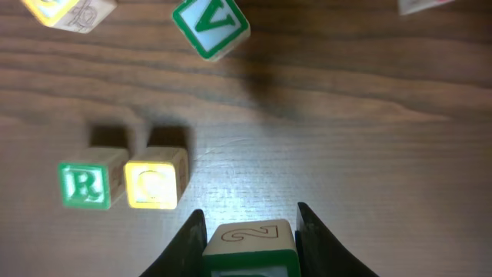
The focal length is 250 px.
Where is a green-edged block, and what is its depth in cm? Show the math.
Pixel: (84, 181)
Opposite edges: (60, 185), (108, 185)
Span in the image = 108 - 60 = 48 px
Physical span ≈ 3.0 cm
Distance = focal length · physical span / span in the image = 250 · 3.0 / 48 = 15.6 cm
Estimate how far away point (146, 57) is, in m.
0.159
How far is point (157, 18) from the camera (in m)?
0.153
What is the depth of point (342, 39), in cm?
15.2
